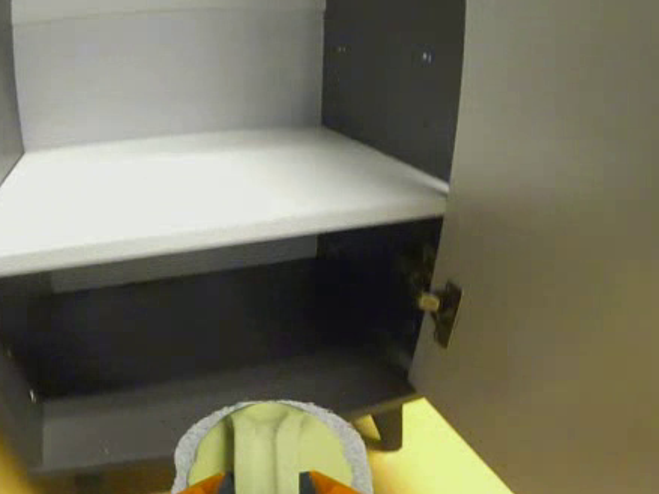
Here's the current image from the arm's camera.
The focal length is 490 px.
Depth check: is the point at column 596, row 412 in front of the point at column 520, row 271 from the camera's point of view? Format: JSON
=> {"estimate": true}
Camera distance of the point at column 282, row 280? Answer in cm. Format: JSON
=> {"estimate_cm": 55.8}
Check if the point at column 56, row 212 is closer to camera than the point at column 246, row 108. Format: JSON
=> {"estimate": true}
Guess how far the point at column 240, row 247 is from the lens. Answer in cm. Format: JSON
=> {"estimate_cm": 56.8}
Distance from the point at column 520, row 271 to the point at column 246, row 108? Answer in cm. Format: JSON
=> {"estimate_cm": 39.0}
